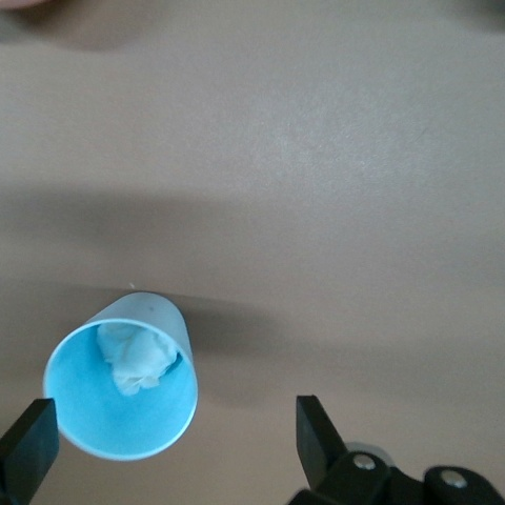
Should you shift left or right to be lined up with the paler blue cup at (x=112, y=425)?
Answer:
left
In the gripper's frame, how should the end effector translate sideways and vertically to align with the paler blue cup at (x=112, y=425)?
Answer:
4.1 cm left; 4.5 cm down
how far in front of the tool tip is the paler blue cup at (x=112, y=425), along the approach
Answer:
6.1 cm
